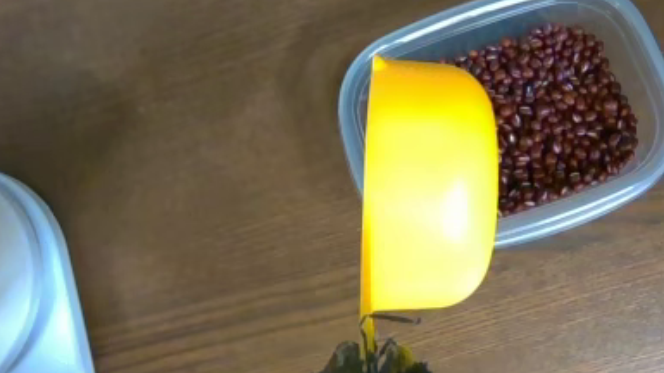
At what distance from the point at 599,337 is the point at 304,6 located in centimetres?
27.9

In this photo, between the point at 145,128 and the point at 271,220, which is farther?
the point at 145,128

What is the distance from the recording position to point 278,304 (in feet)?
1.148

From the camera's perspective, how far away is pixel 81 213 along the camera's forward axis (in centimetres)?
38.5

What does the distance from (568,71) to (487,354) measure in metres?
0.167

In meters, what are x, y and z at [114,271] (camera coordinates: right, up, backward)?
(-0.139, -0.054, -0.374)

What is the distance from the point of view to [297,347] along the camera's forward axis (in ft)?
1.128

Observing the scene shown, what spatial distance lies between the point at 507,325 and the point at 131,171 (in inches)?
10.19

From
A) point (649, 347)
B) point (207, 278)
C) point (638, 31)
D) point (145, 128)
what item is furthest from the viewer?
point (145, 128)

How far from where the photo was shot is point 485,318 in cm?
32.5

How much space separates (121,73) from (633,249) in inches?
13.81

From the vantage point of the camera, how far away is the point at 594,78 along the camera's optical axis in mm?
291

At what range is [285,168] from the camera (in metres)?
0.363

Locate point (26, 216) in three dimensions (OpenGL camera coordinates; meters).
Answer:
(-0.186, -0.018, -0.360)

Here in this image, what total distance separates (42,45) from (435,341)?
0.339 meters

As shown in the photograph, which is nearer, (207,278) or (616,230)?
(616,230)

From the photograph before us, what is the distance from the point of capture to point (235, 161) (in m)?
0.370

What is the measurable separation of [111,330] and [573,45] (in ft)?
1.073

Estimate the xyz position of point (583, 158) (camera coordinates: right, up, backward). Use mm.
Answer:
(133, 15, -285)

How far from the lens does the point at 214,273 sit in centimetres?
36.1

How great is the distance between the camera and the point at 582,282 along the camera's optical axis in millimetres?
317

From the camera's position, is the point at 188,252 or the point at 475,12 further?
the point at 188,252

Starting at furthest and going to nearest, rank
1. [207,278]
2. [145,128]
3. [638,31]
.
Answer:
[145,128]
[207,278]
[638,31]
